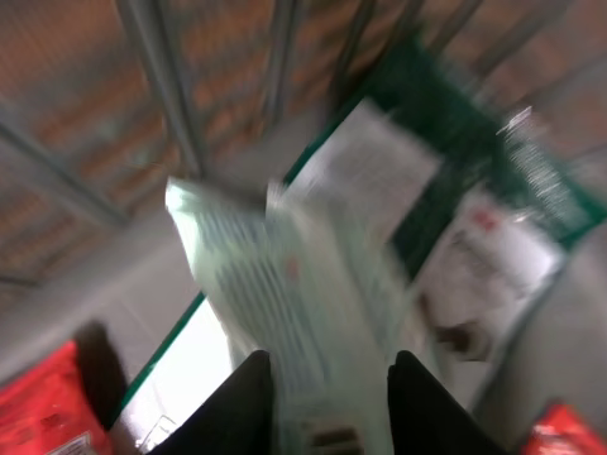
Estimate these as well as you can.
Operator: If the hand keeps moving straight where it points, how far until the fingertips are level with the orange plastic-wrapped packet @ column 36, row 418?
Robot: 1.8cm.
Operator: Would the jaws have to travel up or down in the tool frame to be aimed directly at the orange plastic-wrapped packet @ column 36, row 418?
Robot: Down.
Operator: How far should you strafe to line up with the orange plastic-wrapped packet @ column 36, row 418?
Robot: Left by 9.2cm.
